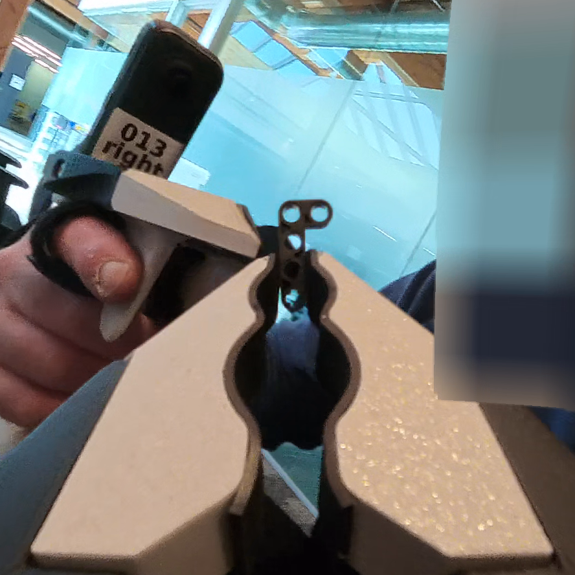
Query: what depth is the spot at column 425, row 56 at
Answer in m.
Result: approx. 4.101 m
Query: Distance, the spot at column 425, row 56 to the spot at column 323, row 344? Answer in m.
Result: approx. 4.494 m
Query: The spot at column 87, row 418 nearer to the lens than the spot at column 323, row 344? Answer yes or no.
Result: yes
